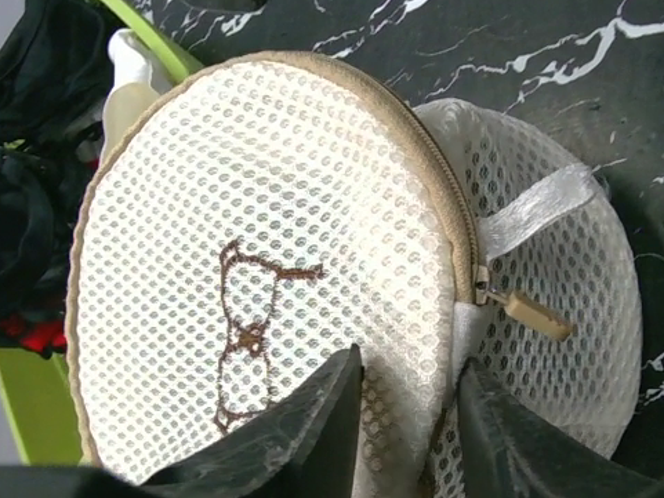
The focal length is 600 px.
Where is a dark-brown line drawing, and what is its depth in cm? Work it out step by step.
Position in the image: (245, 335)
Opposite edges: (218, 428), (272, 263)
Span in the image = √((272 − 218)² + (428 − 263)²) = 174 px
Physical span ≈ 5.0 cm
Depth = focal length × physical span ÷ span in the image = 600 × 5.0 ÷ 174 = 17.2 cm
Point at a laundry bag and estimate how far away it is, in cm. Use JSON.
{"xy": [315, 218], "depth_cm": 15.6}
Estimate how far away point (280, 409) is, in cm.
10.6
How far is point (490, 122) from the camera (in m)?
0.170
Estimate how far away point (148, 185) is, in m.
0.186
